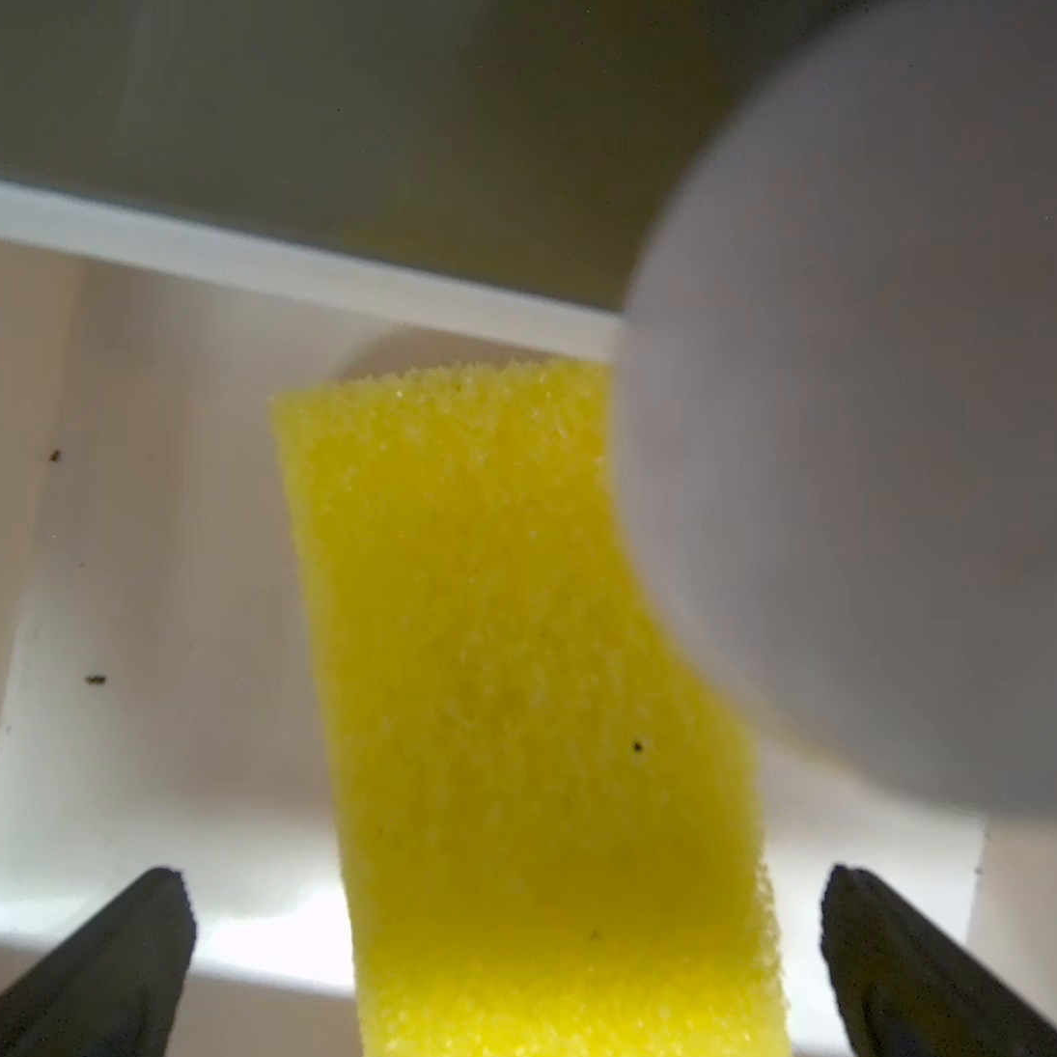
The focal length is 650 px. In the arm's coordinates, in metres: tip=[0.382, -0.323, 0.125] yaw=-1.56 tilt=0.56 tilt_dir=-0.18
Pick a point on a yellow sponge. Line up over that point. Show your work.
Yellow sponge: at (539, 761)
Where the gripper would land: (510, 887)
Offset right in the image ~ 0.004 m
Offset up in the image ~ 0.018 m
Image right, in the arm's axes = (cos(yaw), sin(yaw)) = (cos(-1.56), sin(-1.56)) = (0.011, -1.000)
Image up, in the arm's axes = (-sin(yaw), cos(yaw)) = (1.000, 0.011)
Move = offset right * image right + offset up * image up = 0.004 * (0.011, -1.000) + 0.018 * (1.000, 0.011) = (0.018, -0.004) m
Target = tip + move = (0.382, -0.323) + (0.018, -0.004) = (0.400, -0.327) m
Length of the move = sqrt(0.018**2 + (-0.004)**2) = 0.018 m
Already lined up (within 0.02 m)? 0.018 < 0.02, so yes
